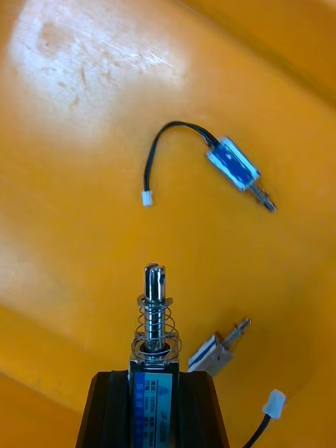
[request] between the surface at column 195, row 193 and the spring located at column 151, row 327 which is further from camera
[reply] the surface at column 195, row 193
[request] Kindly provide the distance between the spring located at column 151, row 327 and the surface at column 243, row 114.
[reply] 14 cm
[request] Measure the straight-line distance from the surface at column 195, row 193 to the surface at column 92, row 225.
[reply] 7 cm
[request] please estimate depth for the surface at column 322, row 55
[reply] 17 cm
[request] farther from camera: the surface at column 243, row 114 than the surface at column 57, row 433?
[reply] nope
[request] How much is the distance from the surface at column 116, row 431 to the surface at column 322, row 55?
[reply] 18 cm
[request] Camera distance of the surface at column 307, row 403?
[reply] 22 cm
